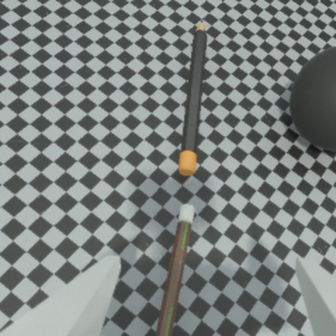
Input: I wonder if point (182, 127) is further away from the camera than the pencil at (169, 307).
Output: yes
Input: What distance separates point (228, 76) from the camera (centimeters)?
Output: 28.9 cm
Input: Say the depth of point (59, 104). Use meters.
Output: 0.262 m
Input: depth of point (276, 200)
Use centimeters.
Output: 23.9 cm
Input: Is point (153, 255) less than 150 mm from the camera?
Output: no
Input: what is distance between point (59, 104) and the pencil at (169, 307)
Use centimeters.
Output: 15.2 cm
